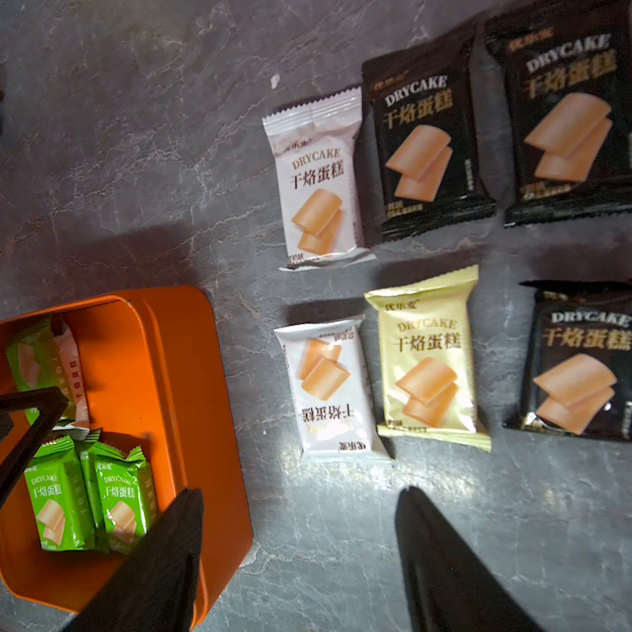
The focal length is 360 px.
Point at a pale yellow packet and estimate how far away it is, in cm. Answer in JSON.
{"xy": [425, 343], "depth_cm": 17.9}
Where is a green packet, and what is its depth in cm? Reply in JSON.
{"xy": [60, 503], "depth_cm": 27.2}
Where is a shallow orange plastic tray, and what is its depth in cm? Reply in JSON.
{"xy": [145, 334], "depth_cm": 19.0}
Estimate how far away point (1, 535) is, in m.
0.269
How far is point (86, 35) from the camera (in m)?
0.261
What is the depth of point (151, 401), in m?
0.267
